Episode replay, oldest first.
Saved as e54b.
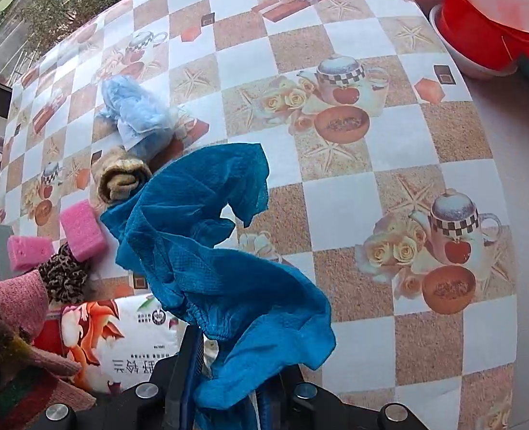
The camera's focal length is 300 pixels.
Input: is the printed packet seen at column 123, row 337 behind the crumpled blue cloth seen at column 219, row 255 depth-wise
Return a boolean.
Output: True
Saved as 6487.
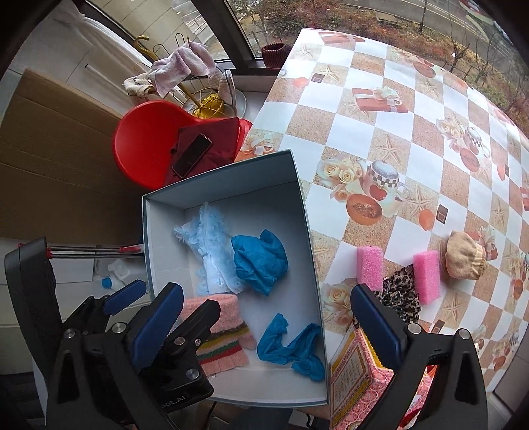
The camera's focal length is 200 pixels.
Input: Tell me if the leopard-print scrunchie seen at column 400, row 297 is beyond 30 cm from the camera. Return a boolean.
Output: False
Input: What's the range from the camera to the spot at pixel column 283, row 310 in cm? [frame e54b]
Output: Roughly 9.6 cm
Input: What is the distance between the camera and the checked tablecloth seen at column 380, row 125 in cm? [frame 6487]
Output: Roughly 25.9 cm
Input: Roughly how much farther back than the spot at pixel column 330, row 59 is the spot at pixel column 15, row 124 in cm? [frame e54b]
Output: Roughly 16.5 cm
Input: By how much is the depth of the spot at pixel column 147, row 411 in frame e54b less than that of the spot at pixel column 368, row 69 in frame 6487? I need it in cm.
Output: 20.3 cm
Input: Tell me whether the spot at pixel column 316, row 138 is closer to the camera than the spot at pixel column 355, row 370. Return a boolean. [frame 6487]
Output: False
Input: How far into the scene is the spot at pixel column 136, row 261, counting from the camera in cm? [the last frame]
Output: Roughly 92.8 cm
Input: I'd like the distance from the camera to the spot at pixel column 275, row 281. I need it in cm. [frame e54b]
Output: Roughly 9.7 cm
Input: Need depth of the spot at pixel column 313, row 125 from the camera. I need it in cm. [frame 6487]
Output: Roughly 28.9 cm
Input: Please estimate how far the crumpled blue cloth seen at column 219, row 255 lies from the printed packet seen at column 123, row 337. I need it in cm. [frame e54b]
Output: Roughly 17.6 cm
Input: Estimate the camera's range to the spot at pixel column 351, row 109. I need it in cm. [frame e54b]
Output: Roughly 27.0 cm
